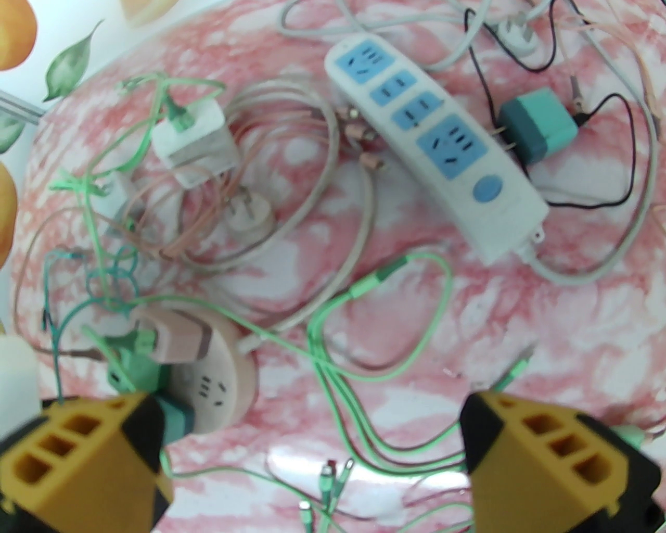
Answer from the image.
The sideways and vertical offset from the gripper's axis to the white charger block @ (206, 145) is 7 cm to the left and 5 cm up.
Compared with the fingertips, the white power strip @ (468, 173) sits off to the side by 9 cm to the right.
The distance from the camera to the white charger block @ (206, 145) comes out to 22 cm.
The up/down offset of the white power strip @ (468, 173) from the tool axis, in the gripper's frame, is 4 cm up.
